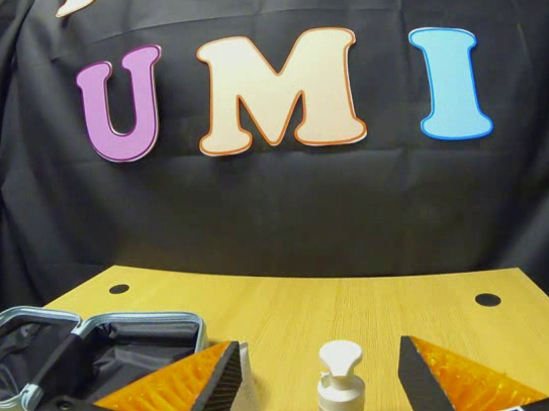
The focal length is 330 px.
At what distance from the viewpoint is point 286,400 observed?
14.44 inches

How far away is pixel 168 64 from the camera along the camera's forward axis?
2.376ft

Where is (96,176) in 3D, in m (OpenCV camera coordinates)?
(-0.507, -0.093, 0.813)

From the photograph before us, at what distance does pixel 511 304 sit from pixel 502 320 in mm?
69

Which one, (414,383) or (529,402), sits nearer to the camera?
(529,402)

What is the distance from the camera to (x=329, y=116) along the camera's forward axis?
66.6 cm

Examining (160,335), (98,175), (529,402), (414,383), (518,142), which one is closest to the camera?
(529,402)

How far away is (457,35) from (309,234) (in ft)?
2.133

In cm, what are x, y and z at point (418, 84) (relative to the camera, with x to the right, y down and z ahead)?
(30.6, -30.6, 61.3)

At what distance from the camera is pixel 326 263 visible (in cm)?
73.2

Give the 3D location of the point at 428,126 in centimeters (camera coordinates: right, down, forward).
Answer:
(32.4, -19.5, 61.7)

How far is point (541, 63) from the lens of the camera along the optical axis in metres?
0.514

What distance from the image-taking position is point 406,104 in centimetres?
62.3

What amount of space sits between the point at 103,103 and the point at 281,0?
56.2 centimetres

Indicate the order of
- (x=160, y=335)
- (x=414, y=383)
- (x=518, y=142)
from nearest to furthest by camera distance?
(x=414, y=383)
(x=160, y=335)
(x=518, y=142)

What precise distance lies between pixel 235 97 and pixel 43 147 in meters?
0.682

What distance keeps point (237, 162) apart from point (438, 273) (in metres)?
0.555

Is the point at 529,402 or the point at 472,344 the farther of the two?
the point at 472,344

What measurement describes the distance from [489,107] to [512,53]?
19.3 centimetres

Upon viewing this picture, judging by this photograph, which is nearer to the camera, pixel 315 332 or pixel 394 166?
pixel 315 332

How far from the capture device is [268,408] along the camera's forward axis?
35.3 centimetres

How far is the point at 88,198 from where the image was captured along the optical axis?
834 millimetres

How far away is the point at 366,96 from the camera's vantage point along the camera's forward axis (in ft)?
2.112
